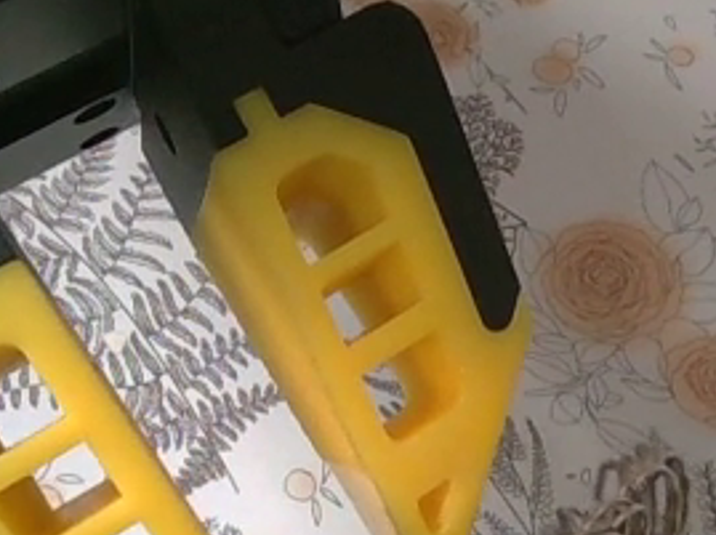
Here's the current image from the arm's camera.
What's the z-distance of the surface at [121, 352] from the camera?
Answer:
About 29.3 centimeters
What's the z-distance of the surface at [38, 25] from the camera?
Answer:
About 10.8 centimeters
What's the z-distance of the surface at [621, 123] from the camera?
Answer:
About 32.3 centimeters
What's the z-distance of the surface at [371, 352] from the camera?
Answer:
About 11.8 centimeters
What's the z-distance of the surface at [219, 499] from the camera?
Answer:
About 27.0 centimeters
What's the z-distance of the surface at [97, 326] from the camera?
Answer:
About 29.8 centimeters
